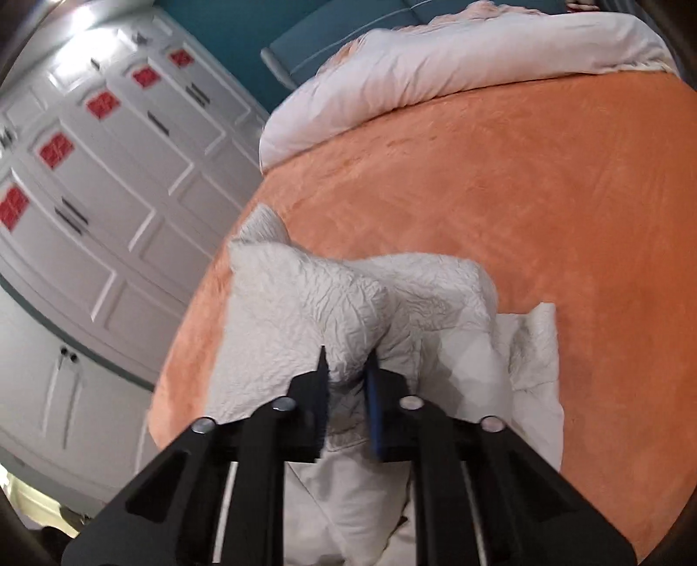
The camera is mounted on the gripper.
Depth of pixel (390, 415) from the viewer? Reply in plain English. Pixel (390, 415) sits about 0.075 meters away.
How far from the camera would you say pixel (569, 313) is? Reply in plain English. Depth: 0.183 meters.
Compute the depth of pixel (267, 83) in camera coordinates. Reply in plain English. That's 1.486 meters.
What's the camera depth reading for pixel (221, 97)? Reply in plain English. Roughly 1.437 meters from the viewpoint.
